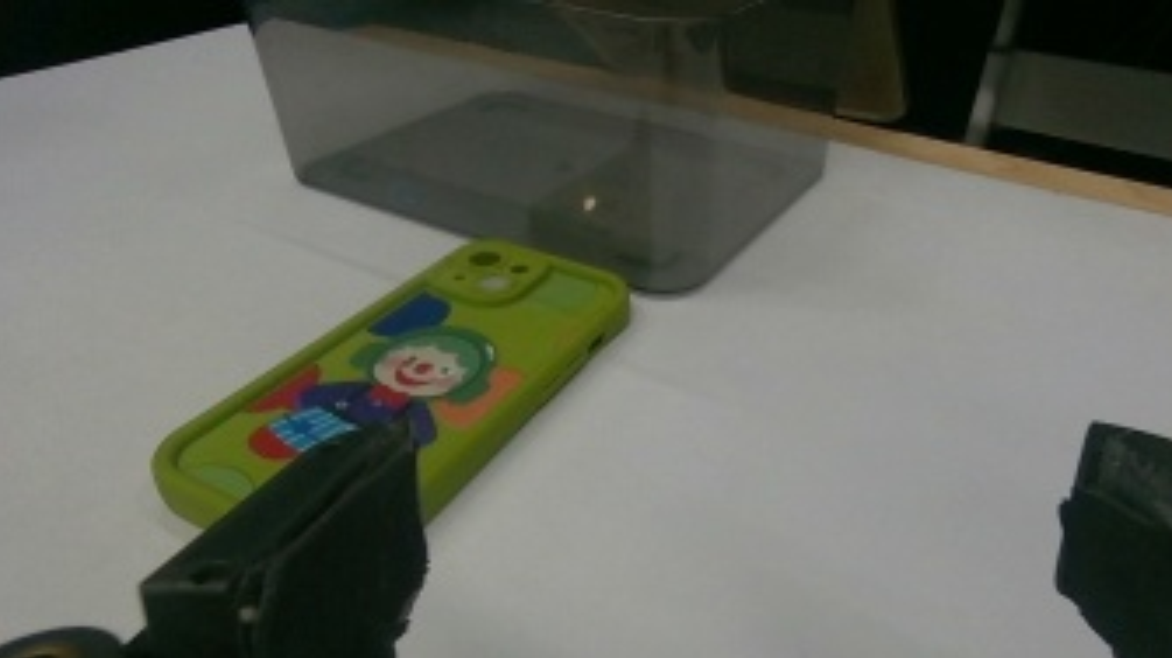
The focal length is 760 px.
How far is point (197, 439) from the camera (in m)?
0.211
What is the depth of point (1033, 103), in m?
1.491
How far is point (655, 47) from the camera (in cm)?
23.7
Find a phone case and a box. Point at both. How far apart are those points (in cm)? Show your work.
Phone case: pixel (449, 358), depth ≈ 24.3 cm
Box: pixel (537, 124), depth ≈ 27.5 cm
Difference in the image plane ≈ 9.0 cm
Depth difference = 27.5 - 24.3 = 3.2 cm
Distance = sqrt(difference in the image plane^2 + depth difference^2) = sqrt(9.0^2 + 3.2^2) = 9.6 cm
